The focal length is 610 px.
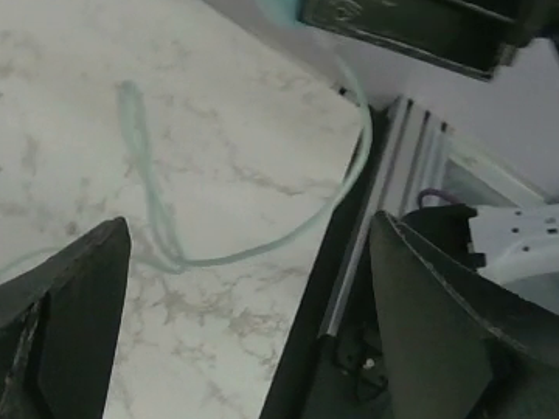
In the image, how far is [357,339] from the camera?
626 millimetres

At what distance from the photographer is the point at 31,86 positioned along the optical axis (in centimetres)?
57.7

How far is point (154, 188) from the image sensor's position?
1.956ft

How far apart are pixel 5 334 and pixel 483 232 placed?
20.21 inches

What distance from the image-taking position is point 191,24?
0.714 meters

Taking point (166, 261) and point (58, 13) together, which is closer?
point (166, 261)

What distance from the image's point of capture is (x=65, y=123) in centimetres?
57.8

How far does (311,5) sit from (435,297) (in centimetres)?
13.4

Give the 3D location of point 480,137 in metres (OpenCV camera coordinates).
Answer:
(0.284, -0.103, 0.866)

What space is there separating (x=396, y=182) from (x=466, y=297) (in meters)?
0.677

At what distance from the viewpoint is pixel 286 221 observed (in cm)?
65.9

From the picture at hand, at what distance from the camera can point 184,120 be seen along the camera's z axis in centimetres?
64.9

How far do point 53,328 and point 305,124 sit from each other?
65.2 centimetres

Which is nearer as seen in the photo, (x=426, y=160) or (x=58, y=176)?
(x=58, y=176)

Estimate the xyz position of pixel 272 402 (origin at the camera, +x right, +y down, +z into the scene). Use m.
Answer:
(-0.007, 0.173, 0.566)

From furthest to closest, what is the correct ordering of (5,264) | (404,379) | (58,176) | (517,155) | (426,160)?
1. (517,155)
2. (426,160)
3. (58,176)
4. (5,264)
5. (404,379)

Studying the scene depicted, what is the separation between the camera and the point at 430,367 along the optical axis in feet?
0.338

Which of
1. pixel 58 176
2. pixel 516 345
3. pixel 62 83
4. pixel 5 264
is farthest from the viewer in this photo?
pixel 62 83

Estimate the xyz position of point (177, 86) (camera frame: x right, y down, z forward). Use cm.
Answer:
(-11.3, -13.7, 66.4)

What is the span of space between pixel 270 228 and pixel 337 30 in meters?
0.441

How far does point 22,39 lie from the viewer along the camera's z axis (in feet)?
1.946

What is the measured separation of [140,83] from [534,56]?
1.572 feet

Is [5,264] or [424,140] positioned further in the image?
[424,140]
